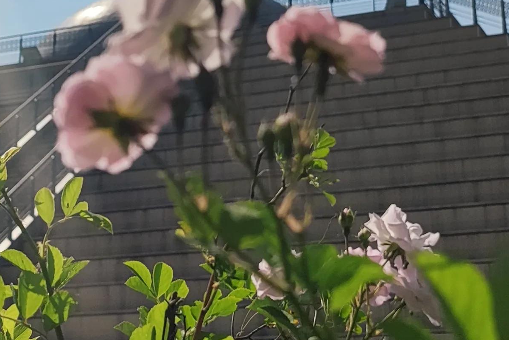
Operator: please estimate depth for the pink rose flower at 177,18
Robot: 49.7 cm from the camera.
